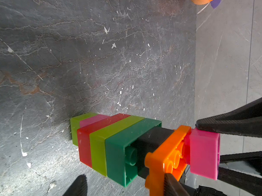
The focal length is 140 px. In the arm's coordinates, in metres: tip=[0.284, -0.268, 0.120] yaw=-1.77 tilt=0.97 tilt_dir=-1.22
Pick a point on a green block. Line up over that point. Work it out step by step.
Green block: pixel (119, 146)
Spot straight below the gripper: (50, 148)
Offset right in the image ≈ 0.005 m
Offset up in the image ≈ 0.020 m
Image right, in the arm's axes = (cos(yaw), sin(yaw)) = (cos(-1.77), sin(-1.77)) = (-0.198, -0.980)
Image up, in the arm's axes = (-sin(yaw), cos(yaw)) = (0.980, -0.198)
Move = offset right × image right + offset up × image up = 0.005 × (-0.198, -0.980) + 0.020 × (0.980, -0.198) = (0.019, -0.009) m
New position = tip + move = (0.284, -0.268) + (0.019, -0.009) = (0.303, -0.277) m
Length of the move = √(0.019² + (-0.009)²) = 0.021 m
Lined up before the move (within 0.02 m)? 0.021 ≥ 0.02, so no
